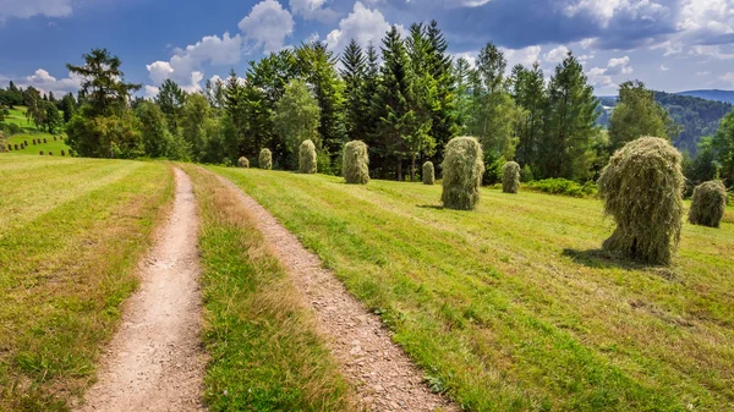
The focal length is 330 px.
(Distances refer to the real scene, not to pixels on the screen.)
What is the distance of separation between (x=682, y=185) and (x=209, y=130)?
2286 inches

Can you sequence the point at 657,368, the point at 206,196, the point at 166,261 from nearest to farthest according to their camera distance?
the point at 657,368 → the point at 166,261 → the point at 206,196

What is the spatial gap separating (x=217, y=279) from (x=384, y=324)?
3234 millimetres

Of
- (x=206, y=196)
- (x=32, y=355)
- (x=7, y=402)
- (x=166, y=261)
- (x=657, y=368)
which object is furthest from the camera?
(x=206, y=196)

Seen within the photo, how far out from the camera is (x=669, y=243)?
8695 millimetres

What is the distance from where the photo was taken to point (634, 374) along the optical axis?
433 centimetres

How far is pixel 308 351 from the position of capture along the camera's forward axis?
4133 mm

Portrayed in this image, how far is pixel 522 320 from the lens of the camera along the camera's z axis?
5422mm

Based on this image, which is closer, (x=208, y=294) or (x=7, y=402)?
(x=7, y=402)

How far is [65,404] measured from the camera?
3293mm

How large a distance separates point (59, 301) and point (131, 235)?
3.51 metres

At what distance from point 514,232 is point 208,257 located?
31.6 feet

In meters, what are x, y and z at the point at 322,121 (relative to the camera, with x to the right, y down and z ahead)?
(-6.35, -12.00, 46.56)

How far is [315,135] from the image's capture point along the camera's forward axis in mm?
42312

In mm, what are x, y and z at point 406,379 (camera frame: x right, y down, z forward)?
(484, 2113, 3984)

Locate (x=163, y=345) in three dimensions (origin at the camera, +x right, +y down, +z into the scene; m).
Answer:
(-2.71, 1.85, 4.35)

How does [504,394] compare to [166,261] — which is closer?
[504,394]

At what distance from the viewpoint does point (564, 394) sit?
390cm

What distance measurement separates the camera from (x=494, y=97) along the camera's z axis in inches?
1638

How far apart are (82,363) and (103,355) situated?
1.02 ft

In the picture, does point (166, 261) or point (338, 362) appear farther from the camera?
point (166, 261)

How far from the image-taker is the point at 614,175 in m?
9.06

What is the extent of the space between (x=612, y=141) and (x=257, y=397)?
58087mm
